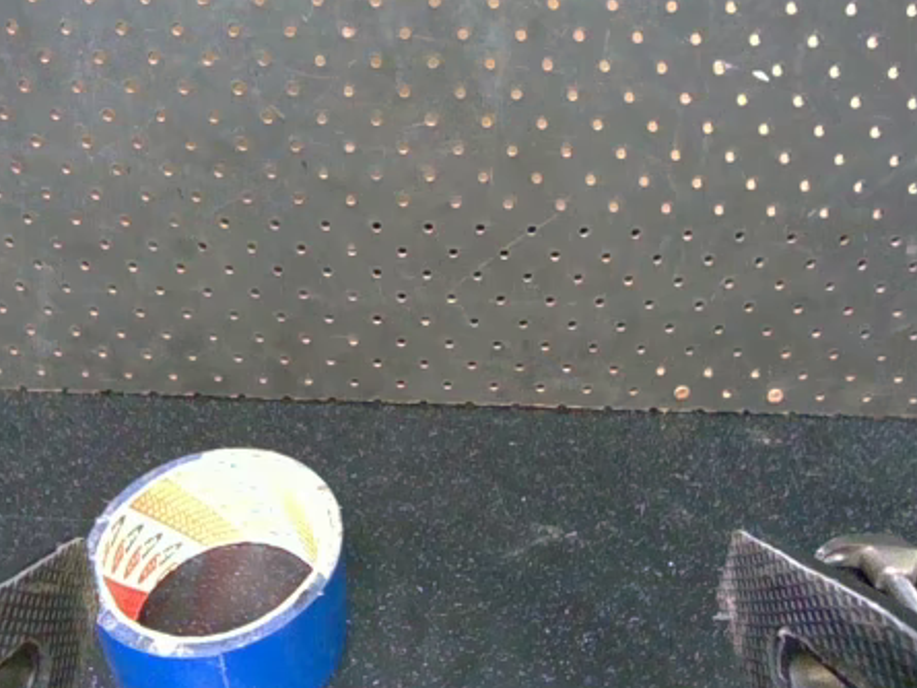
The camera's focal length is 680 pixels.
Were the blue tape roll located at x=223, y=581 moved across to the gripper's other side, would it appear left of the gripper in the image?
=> no
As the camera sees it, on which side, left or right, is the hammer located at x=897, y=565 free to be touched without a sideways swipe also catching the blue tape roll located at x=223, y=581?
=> right
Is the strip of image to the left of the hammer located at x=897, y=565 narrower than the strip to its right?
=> no
